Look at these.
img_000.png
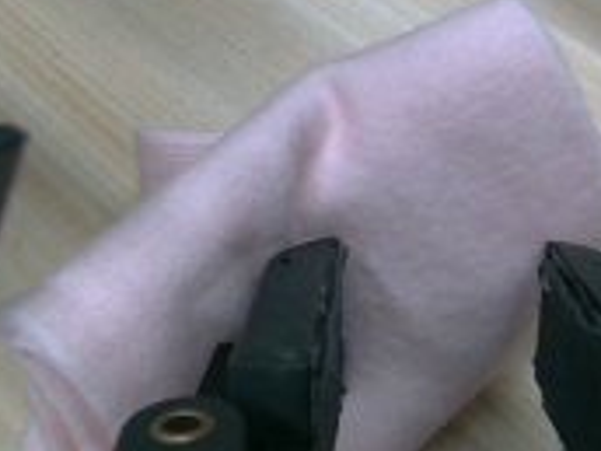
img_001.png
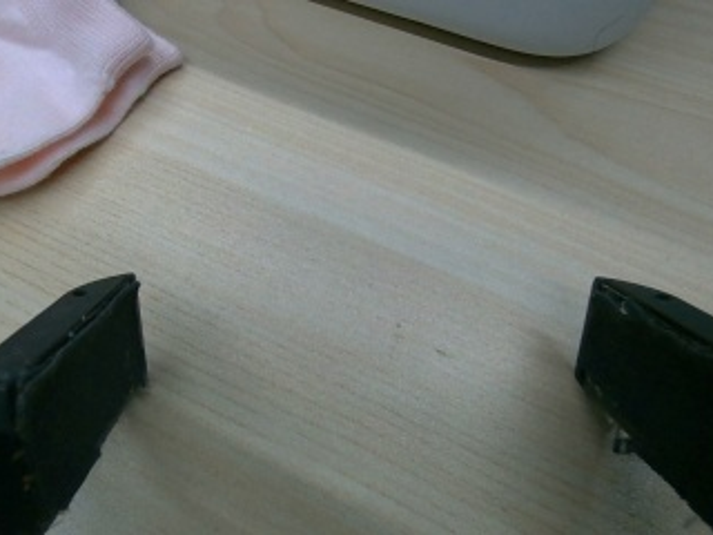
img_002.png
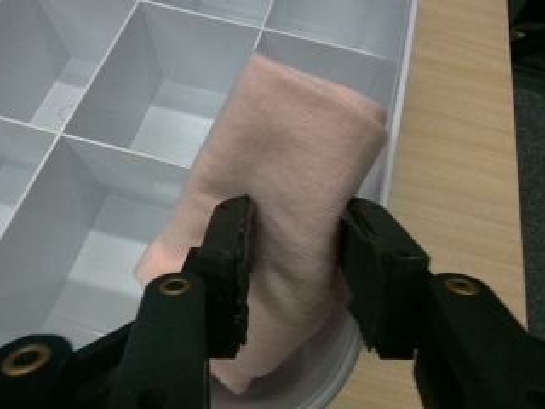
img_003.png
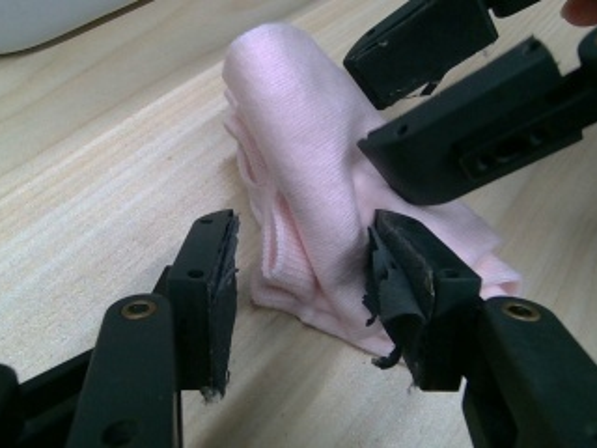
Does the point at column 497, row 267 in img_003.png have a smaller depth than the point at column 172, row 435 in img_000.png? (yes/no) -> no
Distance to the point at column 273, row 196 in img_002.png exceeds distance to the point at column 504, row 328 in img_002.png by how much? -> 2.9 cm
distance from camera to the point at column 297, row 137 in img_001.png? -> 12.7 cm
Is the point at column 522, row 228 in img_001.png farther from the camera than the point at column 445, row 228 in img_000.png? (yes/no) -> yes
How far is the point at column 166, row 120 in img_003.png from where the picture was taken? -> 13.6 cm
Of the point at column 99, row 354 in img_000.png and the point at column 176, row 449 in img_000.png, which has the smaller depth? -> the point at column 176, row 449 in img_000.png
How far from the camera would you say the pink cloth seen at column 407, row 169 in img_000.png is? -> 8.8 cm
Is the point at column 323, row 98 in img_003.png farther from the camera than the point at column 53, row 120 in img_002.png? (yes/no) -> no
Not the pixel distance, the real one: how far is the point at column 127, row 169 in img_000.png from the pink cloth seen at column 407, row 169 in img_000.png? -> 7.8 cm
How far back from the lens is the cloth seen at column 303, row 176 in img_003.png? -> 9.3 cm
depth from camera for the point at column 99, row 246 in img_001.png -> 10.8 cm
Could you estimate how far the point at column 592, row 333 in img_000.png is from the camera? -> 7.3 cm
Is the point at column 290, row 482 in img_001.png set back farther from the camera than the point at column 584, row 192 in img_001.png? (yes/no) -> no
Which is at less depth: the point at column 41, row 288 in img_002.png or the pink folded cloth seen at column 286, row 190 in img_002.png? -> the pink folded cloth seen at column 286, row 190 in img_002.png
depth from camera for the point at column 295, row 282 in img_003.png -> 10.1 cm
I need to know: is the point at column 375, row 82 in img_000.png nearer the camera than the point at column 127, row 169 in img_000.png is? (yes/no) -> yes
